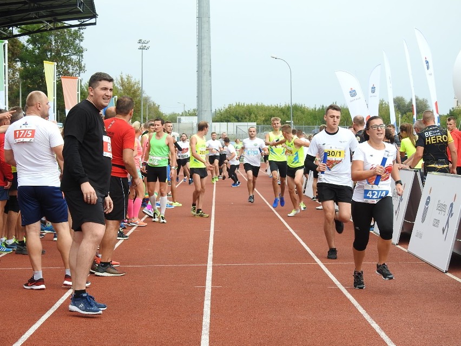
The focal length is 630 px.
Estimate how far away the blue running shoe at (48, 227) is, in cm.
1235.2
